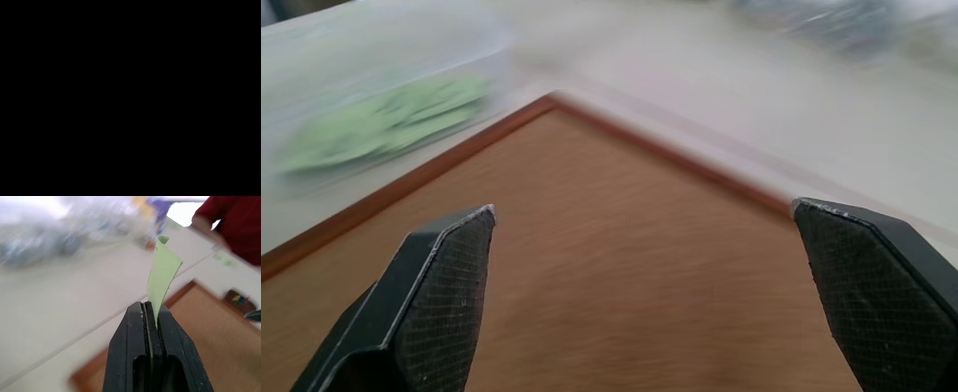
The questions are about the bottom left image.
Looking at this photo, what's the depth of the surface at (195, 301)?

41.2cm from the camera.

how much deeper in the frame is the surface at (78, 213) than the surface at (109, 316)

6.7cm, approximately.

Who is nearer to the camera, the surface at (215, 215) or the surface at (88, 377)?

The surface at (88, 377), by the look of it.

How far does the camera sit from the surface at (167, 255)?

I'd estimate 7.4cm.

